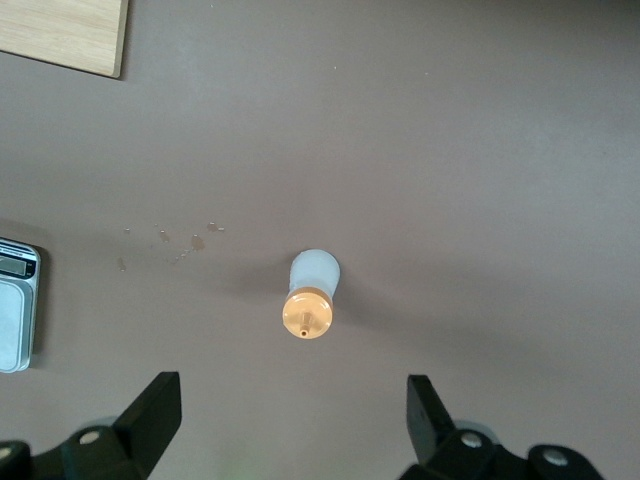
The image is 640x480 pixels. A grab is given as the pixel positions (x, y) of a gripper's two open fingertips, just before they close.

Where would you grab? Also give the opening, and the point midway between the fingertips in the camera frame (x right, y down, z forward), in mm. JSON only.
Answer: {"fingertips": [[266, 328], [336, 311]], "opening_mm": 77, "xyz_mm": [-23, 82, 406]}

